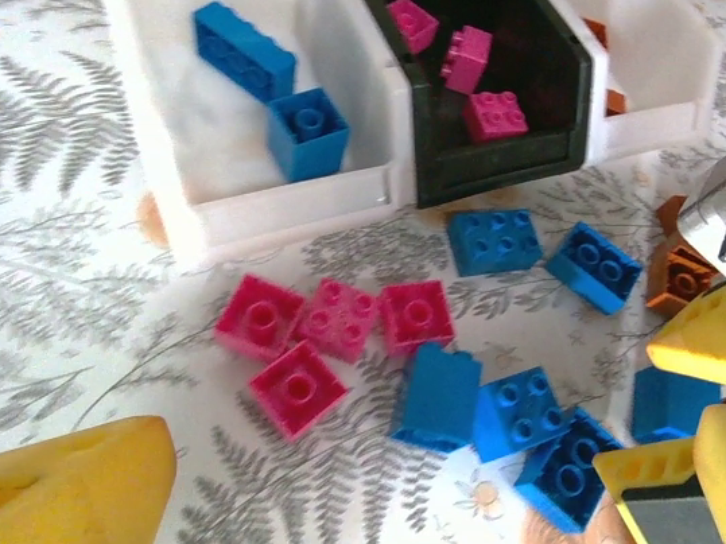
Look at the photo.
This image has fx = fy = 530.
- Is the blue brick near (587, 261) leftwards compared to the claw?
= no
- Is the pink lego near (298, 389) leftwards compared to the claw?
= yes
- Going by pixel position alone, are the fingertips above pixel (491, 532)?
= yes
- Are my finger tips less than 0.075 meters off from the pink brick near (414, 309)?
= no
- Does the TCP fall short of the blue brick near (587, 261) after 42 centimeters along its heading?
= no
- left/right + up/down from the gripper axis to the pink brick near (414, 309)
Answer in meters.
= left by 0.007 and down by 0.072
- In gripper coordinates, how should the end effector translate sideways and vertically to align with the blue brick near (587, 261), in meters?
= right by 0.093 and down by 0.069
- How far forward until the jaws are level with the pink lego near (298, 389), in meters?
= 0.111
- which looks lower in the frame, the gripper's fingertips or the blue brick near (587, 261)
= the gripper's fingertips
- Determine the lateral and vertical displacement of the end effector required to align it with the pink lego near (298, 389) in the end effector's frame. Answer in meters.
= left by 0.058 and down by 0.086
